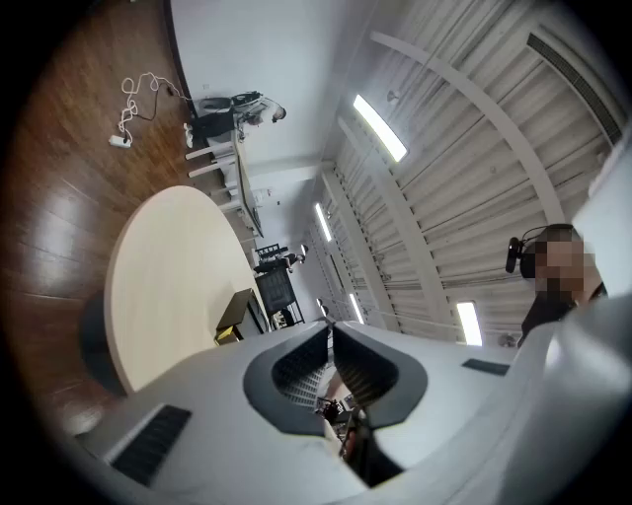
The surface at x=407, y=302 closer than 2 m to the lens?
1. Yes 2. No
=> 2.
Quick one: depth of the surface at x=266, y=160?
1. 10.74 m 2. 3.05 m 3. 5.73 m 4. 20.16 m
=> 2.
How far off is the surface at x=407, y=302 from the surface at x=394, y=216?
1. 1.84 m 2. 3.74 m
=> 1.
